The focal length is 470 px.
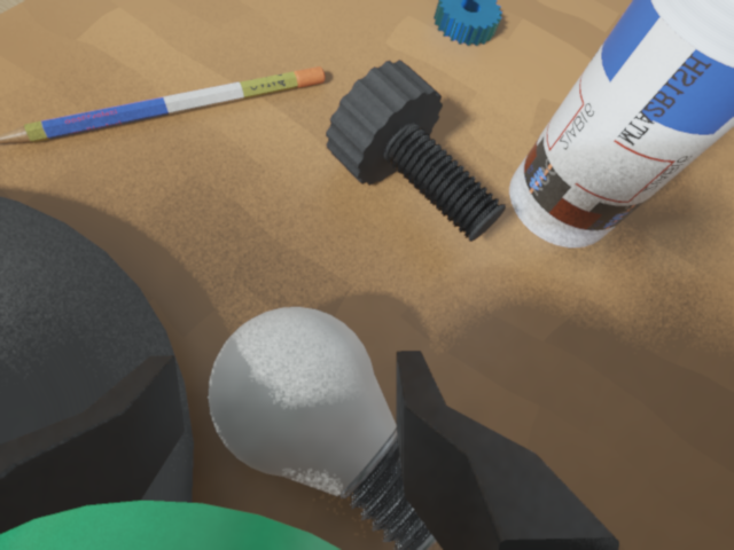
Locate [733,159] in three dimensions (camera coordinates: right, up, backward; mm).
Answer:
(199, 63, -258)

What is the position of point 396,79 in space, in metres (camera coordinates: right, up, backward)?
(0.011, 0.074, -0.180)

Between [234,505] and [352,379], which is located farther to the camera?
[234,505]

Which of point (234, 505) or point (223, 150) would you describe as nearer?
point (234, 505)

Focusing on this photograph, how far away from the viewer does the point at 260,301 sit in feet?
0.599

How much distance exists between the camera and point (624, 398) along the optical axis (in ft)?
0.615

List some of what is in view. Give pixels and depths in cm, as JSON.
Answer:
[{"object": "bolt", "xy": [397, 139], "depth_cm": 18.8}, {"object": "gear", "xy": [466, 23], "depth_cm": 25.6}, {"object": "pencil", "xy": [162, 107], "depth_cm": 20.8}, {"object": "bottle", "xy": [631, 120], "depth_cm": 15.4}, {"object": "bulb", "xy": [313, 415], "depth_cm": 12.2}]

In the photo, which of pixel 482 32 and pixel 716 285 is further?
pixel 482 32

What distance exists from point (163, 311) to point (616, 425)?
17.7 cm

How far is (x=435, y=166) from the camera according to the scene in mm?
184

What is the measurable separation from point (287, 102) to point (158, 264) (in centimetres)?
10.0

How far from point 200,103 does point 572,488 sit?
21.9 centimetres

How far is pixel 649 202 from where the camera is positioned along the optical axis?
0.235 m

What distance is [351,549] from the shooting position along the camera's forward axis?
151 mm

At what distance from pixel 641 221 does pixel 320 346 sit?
182mm

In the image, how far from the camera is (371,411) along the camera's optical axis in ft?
0.431

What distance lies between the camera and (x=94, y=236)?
0.184 metres

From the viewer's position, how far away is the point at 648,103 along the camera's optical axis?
0.147 m
